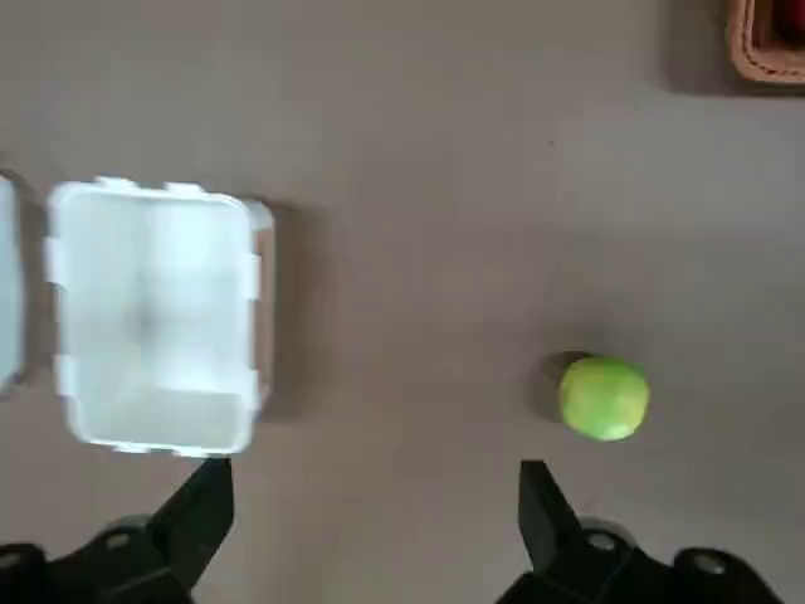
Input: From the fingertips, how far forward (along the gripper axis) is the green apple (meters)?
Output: Approximately 0.294 m.
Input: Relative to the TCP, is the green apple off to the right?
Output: Yep.
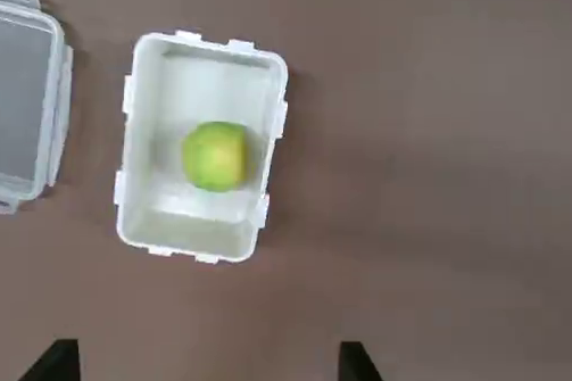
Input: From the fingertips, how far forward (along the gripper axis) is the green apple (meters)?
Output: Approximately 0.337 m.
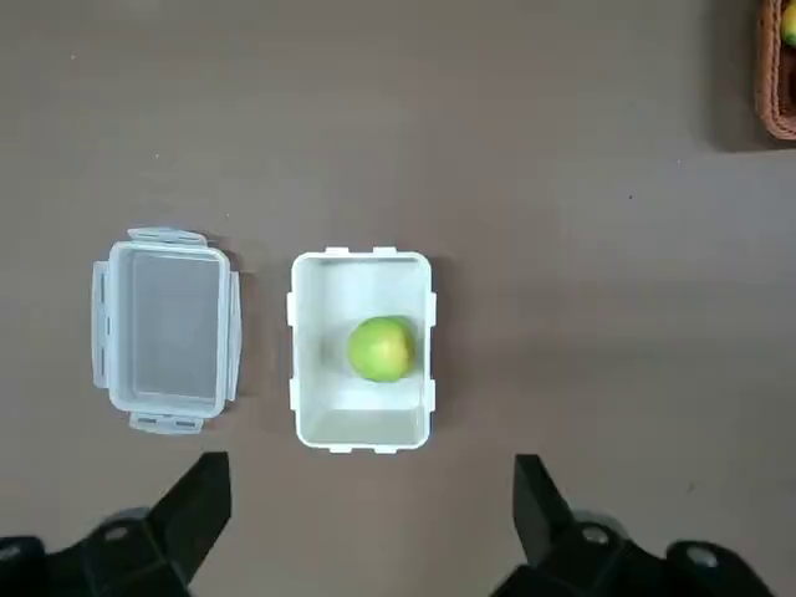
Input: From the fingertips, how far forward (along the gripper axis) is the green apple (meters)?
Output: Approximately 0.400 m.
